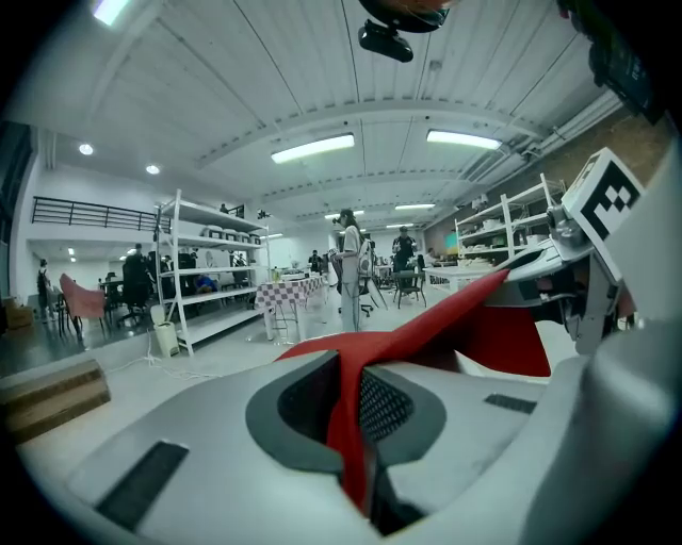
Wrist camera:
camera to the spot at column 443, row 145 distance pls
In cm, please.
~215.0 centimetres
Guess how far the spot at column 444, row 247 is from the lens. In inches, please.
~177.6 inches
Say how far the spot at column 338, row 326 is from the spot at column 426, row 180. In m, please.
~3.736 metres
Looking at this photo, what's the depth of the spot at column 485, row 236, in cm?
~325.5 centimetres
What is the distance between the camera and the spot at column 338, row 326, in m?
~2.446 metres
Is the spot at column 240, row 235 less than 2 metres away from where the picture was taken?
no
